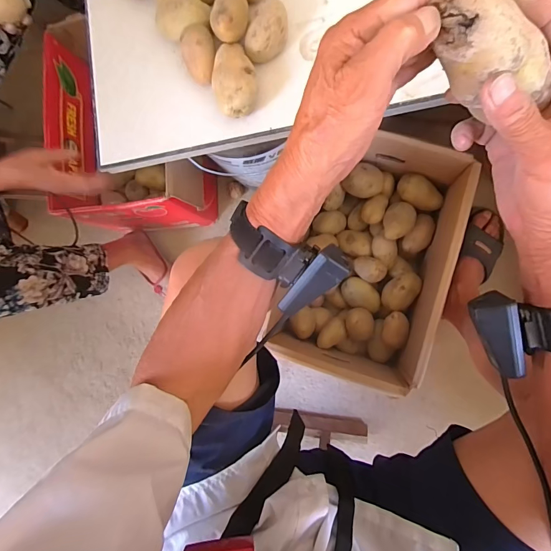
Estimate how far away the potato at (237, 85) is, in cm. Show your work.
Endpoints: (234, 43), (234, 118)
True size ≈ 9.8 cm
Size in pixels = 118 - 43 = 75 px
Focal length ≈ 360 px
Distance from the camera = focal length · true size / size in pixels = 360 · 9.8 / 75 = 47.0 cm
